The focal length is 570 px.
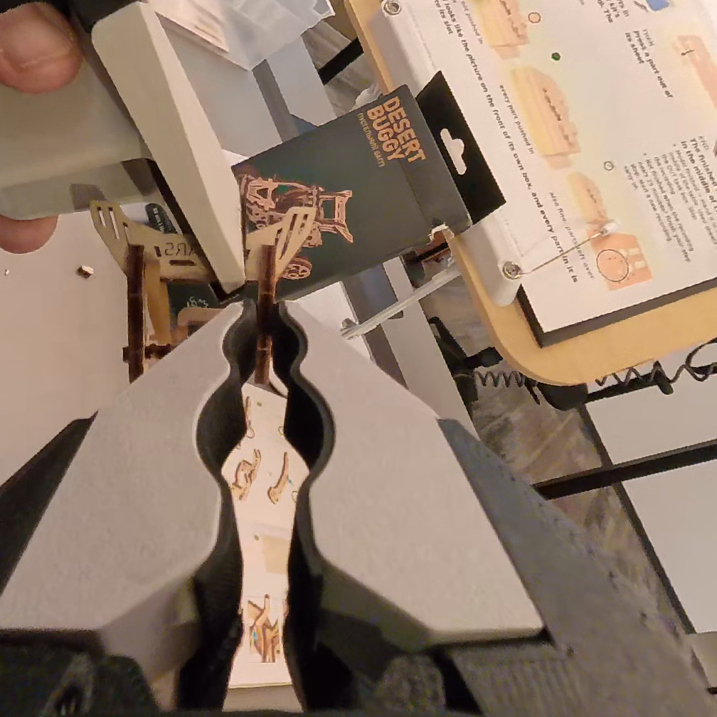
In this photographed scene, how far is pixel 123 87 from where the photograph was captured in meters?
0.120

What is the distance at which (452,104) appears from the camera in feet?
1.158

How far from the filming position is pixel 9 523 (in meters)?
0.069

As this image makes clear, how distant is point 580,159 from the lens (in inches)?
16.18

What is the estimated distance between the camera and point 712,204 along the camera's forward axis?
424mm

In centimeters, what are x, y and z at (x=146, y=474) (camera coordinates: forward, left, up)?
(7.9, 3.1, -1.7)

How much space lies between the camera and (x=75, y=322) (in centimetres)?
28.9

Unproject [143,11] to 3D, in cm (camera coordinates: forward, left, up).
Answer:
(11.8, 4.7, 7.5)

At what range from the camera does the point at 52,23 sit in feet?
0.385

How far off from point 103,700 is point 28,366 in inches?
9.70

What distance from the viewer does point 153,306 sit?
13.9 centimetres

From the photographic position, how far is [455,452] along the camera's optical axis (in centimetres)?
9.1

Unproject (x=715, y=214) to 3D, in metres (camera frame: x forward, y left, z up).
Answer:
(0.423, -0.228, 0.095)
